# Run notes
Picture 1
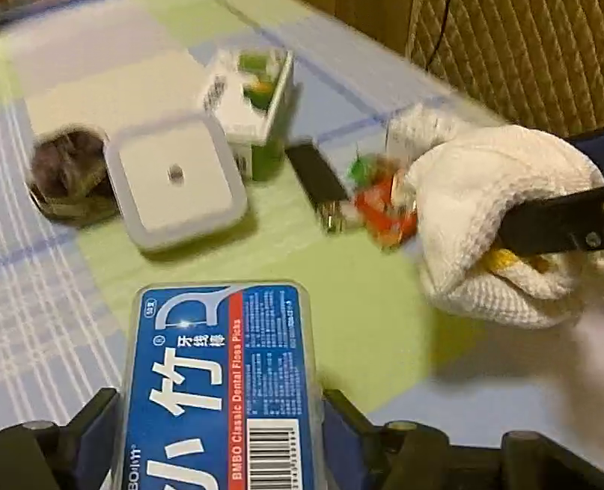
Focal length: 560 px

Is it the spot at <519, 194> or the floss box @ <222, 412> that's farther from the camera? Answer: The spot at <519, 194>
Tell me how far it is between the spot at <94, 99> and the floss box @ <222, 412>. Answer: About 33 cm
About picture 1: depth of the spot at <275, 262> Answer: About 29 cm
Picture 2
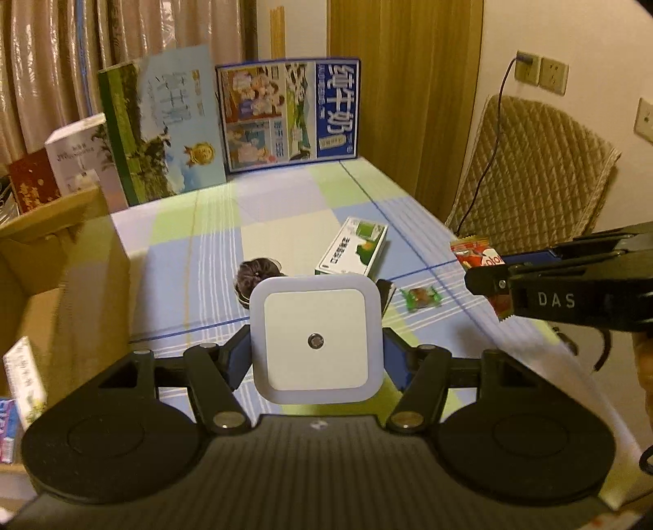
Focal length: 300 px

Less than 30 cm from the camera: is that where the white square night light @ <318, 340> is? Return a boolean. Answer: True
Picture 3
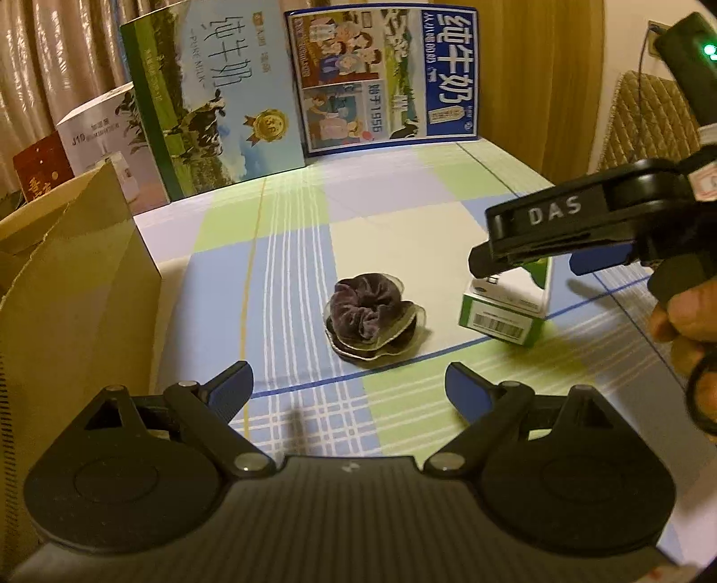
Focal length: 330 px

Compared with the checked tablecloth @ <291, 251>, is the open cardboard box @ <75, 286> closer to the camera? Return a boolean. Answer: True
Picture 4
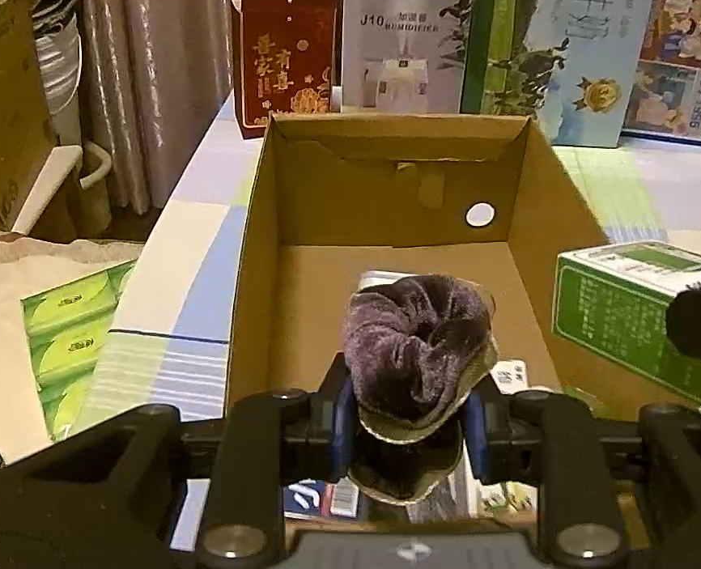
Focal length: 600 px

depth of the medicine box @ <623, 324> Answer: About 18 cm
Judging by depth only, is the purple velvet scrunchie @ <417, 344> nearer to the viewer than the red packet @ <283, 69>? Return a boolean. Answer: True
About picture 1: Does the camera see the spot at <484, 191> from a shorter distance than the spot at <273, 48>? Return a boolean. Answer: True
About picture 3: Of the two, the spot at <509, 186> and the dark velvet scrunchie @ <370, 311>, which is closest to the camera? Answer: The dark velvet scrunchie @ <370, 311>
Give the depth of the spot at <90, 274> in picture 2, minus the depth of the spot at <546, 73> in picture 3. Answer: -30 cm
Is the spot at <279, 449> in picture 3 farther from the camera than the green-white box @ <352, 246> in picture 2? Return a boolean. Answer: False
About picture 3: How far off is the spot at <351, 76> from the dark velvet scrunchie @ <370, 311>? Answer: About 37 cm
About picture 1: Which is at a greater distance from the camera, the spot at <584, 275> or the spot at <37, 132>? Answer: The spot at <37, 132>
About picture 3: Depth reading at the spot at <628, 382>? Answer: About 16 cm
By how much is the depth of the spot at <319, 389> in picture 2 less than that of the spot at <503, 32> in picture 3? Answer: 33 cm
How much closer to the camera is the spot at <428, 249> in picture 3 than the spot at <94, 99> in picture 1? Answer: 11 cm
